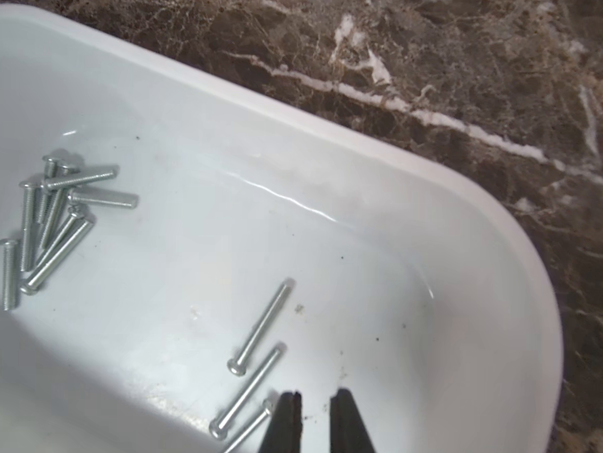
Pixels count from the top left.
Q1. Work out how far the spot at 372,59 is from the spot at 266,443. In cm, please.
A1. Estimated: 17.0 centimetres.

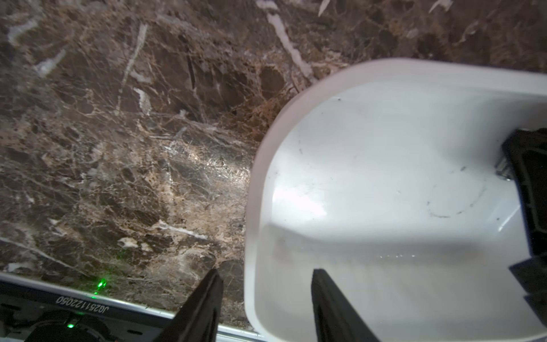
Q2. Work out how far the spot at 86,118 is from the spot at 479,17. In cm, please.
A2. Estimated: 24.6 centimetres.

